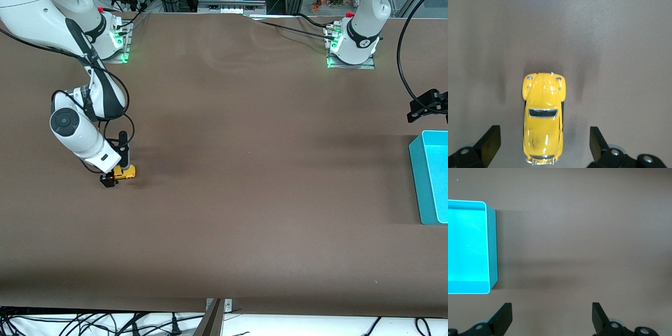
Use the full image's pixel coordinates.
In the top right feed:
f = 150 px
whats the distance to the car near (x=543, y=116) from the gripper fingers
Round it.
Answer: approx. 1 inch
